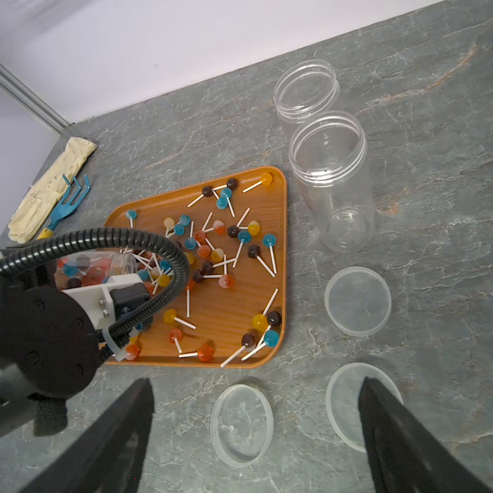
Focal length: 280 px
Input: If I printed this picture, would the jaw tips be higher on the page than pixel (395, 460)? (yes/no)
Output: Yes.
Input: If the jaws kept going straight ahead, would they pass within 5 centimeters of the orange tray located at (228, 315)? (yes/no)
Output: no
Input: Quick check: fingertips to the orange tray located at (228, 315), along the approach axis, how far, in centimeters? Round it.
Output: Approximately 17 centimeters.
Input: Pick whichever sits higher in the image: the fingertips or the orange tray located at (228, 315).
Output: The orange tray located at (228, 315).
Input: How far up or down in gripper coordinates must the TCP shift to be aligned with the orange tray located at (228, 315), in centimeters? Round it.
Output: Down 11 centimeters.
